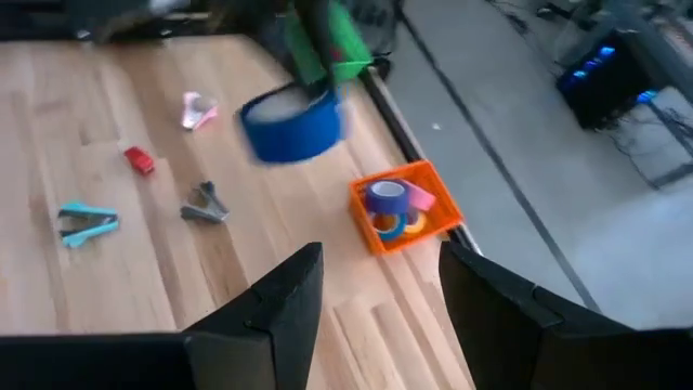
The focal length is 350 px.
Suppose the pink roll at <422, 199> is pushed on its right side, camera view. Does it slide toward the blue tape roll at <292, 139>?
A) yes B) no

A)

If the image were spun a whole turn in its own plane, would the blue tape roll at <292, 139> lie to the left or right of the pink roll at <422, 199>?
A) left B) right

A)

